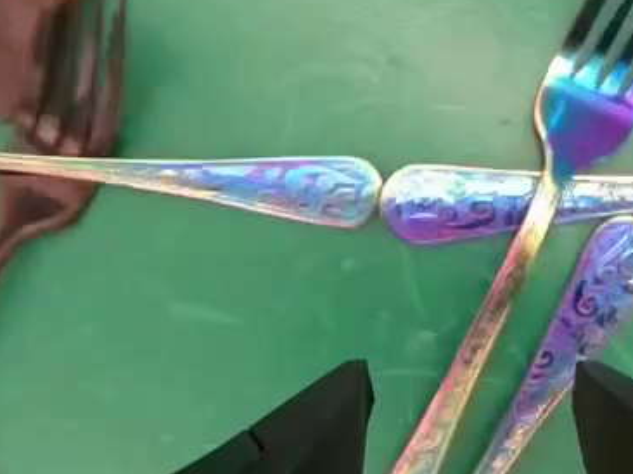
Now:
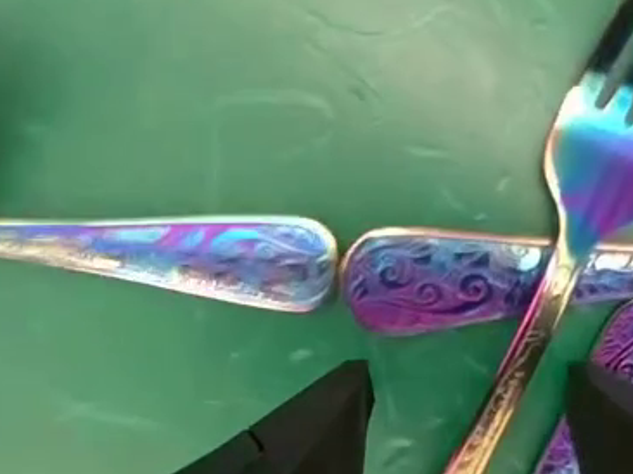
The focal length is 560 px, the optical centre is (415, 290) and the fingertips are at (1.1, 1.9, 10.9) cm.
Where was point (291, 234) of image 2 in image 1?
[345, 169]
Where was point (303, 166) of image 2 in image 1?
[354, 118]
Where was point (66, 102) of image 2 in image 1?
[185, 74]
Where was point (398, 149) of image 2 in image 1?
[425, 105]
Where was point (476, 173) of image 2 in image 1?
[483, 122]
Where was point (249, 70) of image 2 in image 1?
[317, 49]
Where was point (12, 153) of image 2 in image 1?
[146, 111]
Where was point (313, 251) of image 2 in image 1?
[361, 182]
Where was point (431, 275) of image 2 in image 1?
[449, 200]
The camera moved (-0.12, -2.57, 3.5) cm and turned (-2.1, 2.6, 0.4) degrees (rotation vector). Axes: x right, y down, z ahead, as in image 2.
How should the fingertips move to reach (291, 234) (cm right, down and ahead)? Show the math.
Match in image 1: (345, 169)
Lens distortion: small
With the camera's turn undone = (345, 169) rotated by (2.1, -2.6, -0.4) degrees = (317, 147)
Shift in y = 147 − 234 = -87 px
Pixels from centre = 147 − 290 = -143 px
Depth = (focal length × move down − pixels from centre × move ahead) / shift = (560 × (-2.57) − (-143) × 3.5) / (-87) = (-1439.2 − (-500.5)) / (-87) = -938.7 / (-87) = 10.8 cm
Right of the camera = (x − centre x) × depth / focal length = (291 − 415) × 10.8 / 560 = -2.4 cm
Down from the camera = (y − centre y) × depth / focal length = (234 − 290) × 10.8 / 560 = -1.1 cm
Offset = (right, down, depth) − fingertips = (-2.4, -1.1, 10.8) − (1.1, 1.9, 10.9) = (-3.5, -3.0, -0.1) cm
Between the fingers? no
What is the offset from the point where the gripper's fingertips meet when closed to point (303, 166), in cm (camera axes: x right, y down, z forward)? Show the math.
Match in image 1: (354, 118)
Lens distortion: small
With the camera's turn undone = (354, 118) rotated by (2.1, -2.6, -0.4) degrees = (326, 95)
Shift in y = 95 − 166 = -71 px
Pixels from centre = 95 − 290 = -195 px
Depth = (focal length × move down − pixels from centre × move ahead) / shift = (560 × (-2.57) − (-195) × 3.5) / (-71) = (-1439.2 − (-682.5)) / (-71) = -756.7 / (-71) = 10.7 cm
Right of the camera = (x − centre x) × depth / focal length = (303 − 415) × 10.7 / 560 = -2.1 cm
Down from the camera = (y − centre y) × depth / focal length = (166 − 290) × 10.7 / 560 = -2.4 cm
Offset = (right, down, depth) − fingertips = (-2.1, -2.4, 10.7) − (1.1, 1.9, 10.9) = (-3.2, -4.3, -0.2) cm
Between the fingers? no
